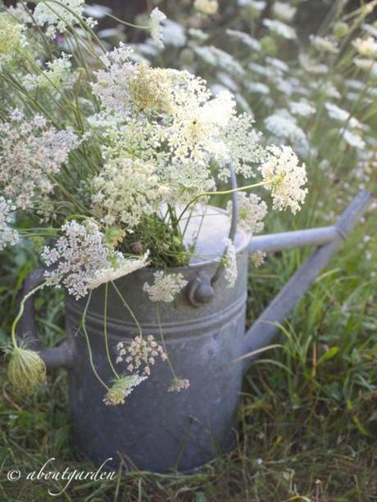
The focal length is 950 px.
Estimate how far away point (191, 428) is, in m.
1.27
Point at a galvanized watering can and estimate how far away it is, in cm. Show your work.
Position in the image: (187, 348)
Edge pixels: (74, 444), (364, 191)
Size in pixels = √((364 - 74)² + (444 - 191)²) = 385 px
Actual size ≈ 50.6 cm
Depth = focal length · actual size / size in pixels = 950 · 50.6 / 385 = 124.9 cm
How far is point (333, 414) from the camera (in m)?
1.39
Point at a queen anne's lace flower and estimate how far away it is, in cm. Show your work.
Position in the image: (76, 257)
Edge pixels: (65, 287), (91, 221)
Size in pixels = √((91 - 65)² + (287 - 221)²) = 71 px
Actual size ≈ 7.3 cm
Depth = focal length · actual size / size in pixels = 950 · 7.3 / 71 = 97.7 cm
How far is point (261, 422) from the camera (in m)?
1.42
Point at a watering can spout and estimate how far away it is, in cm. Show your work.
Position in the image: (302, 273)
Edge pixels: (242, 359), (363, 190)
Size in pixels = √((363 - 242)² + (359 - 190)²) = 208 px
Actual size ≈ 30.3 cm
Depth = focal length · actual size / size in pixels = 950 · 30.3 / 208 = 138.4 cm
